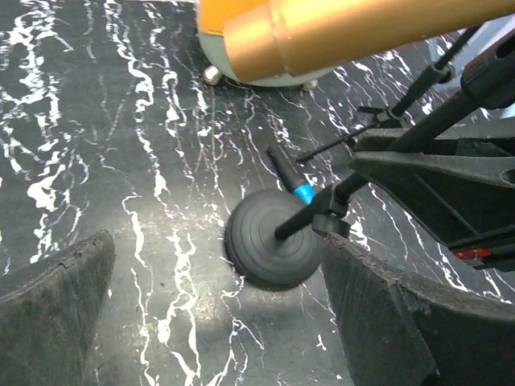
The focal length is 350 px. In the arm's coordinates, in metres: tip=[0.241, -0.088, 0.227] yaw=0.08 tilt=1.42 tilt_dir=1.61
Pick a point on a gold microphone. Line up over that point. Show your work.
Gold microphone: pixel (295, 36)
Where the gripper would land: (168, 327)
Gap right in the picture: about 0.014 m
Gap up in the picture: about 0.048 m
Picture right, in the arm's axes = (cos(yaw), sin(yaw)) = (cos(0.08), sin(0.08)) = (0.997, 0.080)
Picture up, in the arm's axes = (-sin(yaw), cos(yaw)) = (-0.080, 0.997)
Move = gap right * picture right + gap up * picture up = 0.014 * (0.997, 0.080) + 0.048 * (-0.080, 0.997) = (0.010, 0.049) m
Target = tip + move = (0.241, -0.088) + (0.010, 0.049) = (0.251, -0.039) m
Distance to move = sqrt(0.010^2 + 0.049^2) = 0.050 m
Already lined up (within 0.02 m)? 0.050 >= 0.02, so no
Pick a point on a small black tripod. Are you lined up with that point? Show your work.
Small black tripod: pixel (388, 118)
Where the gripper would land: (168, 327)
Gap right in the picture: about 0.241 m
Gap up in the picture: about 0.235 m
Picture right, in the arm's axes = (cos(yaw), sin(yaw)) = (cos(0.08), sin(0.08)) = (0.997, 0.080)
Picture up, in the arm's axes = (-sin(yaw), cos(yaw)) = (-0.080, 0.997)
Move = gap right * picture right + gap up * picture up = 0.241 * (0.997, 0.080) + 0.235 * (-0.080, 0.997) = (0.221, 0.254) m
Target = tip + move = (0.241, -0.088) + (0.221, 0.254) = (0.462, 0.166) m
Distance to move = sqrt(0.221^2 + 0.254^2) = 0.337 m
Lined up (within 0.02 m)? 0.337 >= 0.02, so no
